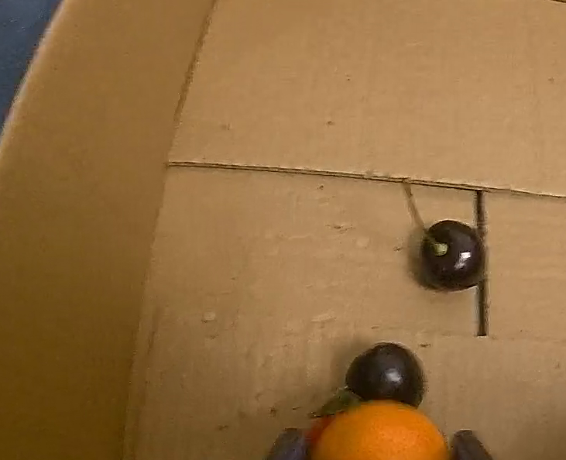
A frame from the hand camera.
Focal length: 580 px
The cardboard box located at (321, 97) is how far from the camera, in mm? 256 mm.
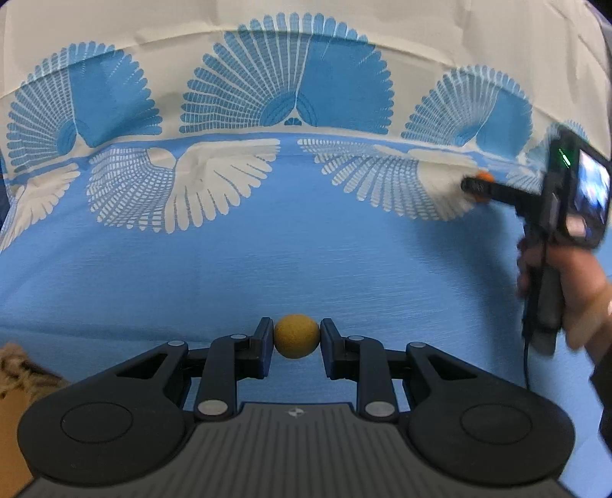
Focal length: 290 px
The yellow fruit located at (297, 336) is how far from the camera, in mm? 127 mm.
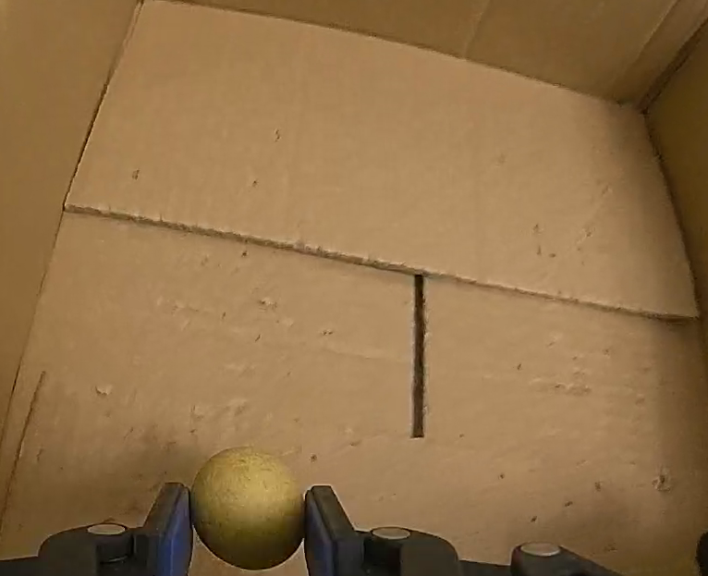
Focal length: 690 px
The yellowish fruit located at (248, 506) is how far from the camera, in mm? 128 mm.
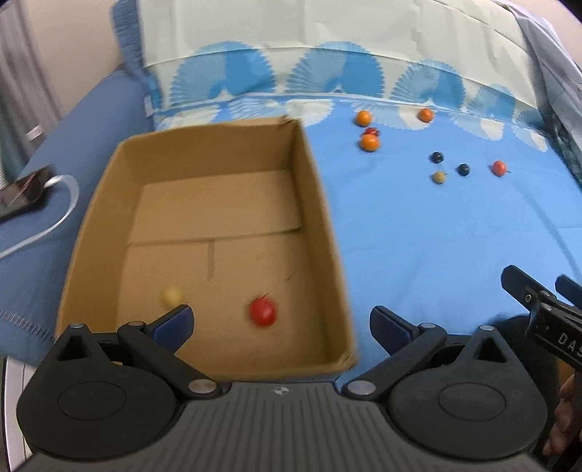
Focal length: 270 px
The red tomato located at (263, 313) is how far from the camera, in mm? 287 mm.
